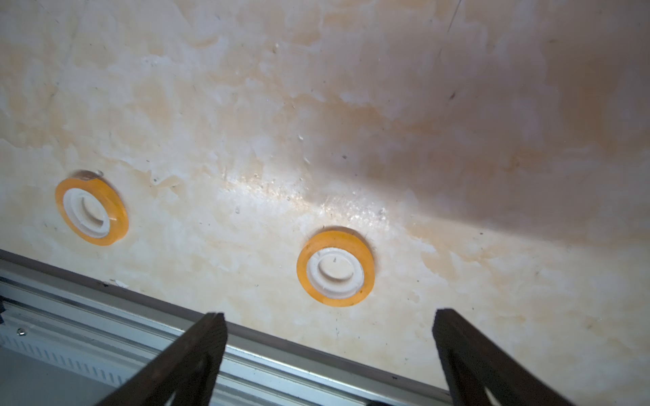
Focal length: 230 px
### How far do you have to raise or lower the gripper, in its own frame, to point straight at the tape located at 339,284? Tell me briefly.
Move 39 millimeters down.

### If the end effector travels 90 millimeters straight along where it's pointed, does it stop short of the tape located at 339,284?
No.

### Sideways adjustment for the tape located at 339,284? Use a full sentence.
With respect to the gripper tips, the lateral displacement of the tape located at 339,284 is 9 millimeters right.

